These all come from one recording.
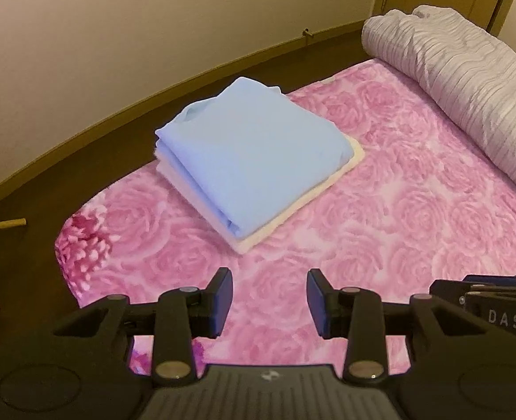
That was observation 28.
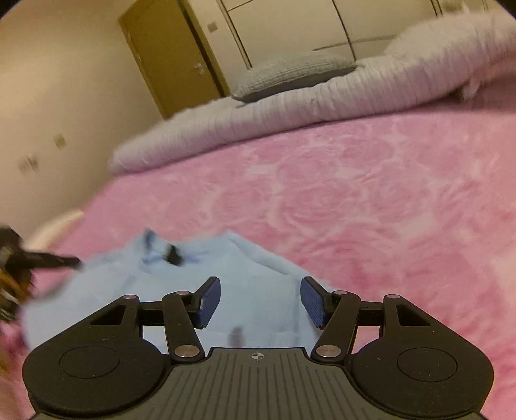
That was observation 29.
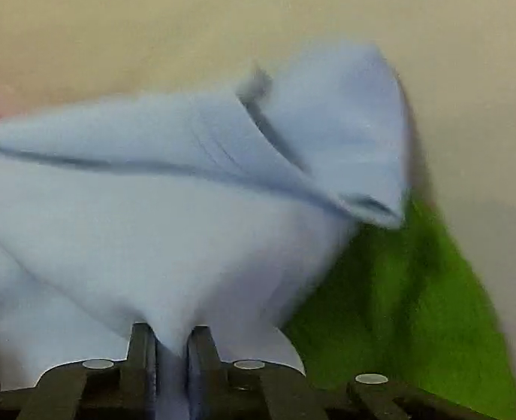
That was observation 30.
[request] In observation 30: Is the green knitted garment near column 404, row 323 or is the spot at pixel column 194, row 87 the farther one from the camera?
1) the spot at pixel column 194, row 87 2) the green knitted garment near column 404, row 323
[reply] 1
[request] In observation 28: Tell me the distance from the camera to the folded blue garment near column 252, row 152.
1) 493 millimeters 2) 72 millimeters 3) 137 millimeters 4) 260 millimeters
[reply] 1
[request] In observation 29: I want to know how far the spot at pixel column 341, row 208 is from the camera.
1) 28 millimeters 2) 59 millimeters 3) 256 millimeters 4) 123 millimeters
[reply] 3
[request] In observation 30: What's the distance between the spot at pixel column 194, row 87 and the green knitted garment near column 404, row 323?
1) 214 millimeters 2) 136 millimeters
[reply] 1
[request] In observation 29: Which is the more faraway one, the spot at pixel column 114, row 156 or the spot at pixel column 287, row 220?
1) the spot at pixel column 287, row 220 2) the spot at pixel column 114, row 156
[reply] 2
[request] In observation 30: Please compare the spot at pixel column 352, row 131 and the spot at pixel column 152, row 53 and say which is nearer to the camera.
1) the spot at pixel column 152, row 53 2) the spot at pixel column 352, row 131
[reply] 2
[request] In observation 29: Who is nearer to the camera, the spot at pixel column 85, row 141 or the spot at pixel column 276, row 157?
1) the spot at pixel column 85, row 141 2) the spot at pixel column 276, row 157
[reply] 2
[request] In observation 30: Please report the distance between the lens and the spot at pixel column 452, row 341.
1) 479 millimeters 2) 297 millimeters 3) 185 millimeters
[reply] 2
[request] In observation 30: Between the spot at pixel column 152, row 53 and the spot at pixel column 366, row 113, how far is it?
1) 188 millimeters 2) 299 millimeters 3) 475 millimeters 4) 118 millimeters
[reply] 1
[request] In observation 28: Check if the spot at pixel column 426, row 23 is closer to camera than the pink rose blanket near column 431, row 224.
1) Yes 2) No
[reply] 2
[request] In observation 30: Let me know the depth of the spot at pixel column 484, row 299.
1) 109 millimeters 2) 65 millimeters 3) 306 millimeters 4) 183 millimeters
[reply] 3
